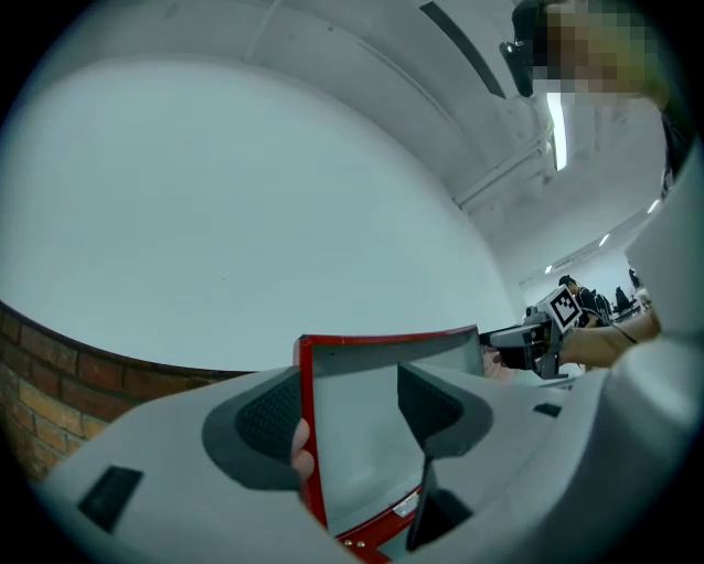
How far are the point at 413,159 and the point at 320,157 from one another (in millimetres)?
1336

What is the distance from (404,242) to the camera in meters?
0.485

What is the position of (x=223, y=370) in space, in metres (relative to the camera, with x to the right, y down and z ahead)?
(-0.140, 0.097, 0.142)

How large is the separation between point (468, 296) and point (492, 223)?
9.772 ft

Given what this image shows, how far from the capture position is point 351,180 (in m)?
0.455

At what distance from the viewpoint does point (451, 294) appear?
0.563 m

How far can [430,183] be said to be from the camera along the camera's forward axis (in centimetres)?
123.4

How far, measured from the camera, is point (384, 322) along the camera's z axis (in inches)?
12.14

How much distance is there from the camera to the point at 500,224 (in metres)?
2.487

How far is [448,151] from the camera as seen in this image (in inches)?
54.36

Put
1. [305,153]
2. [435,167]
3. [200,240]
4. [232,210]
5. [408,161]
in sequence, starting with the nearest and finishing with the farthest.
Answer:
[200,240] → [232,210] → [305,153] → [408,161] → [435,167]

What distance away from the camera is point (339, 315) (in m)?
0.258

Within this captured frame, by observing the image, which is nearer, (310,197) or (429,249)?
(310,197)

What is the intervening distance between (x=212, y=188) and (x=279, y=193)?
12.1 cm

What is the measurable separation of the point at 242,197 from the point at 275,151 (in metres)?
0.192

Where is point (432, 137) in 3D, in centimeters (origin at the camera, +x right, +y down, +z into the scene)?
(79.9, -145.0, 125.8)

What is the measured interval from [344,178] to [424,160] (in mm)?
1670

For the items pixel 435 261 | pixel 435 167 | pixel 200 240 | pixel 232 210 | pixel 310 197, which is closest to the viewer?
pixel 200 240

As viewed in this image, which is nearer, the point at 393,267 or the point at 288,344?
the point at 288,344

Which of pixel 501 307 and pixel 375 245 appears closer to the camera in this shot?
pixel 375 245

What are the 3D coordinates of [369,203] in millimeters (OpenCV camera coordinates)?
(49, -227, 454)

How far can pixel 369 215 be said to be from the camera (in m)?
0.426

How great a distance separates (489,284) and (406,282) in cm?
130.5
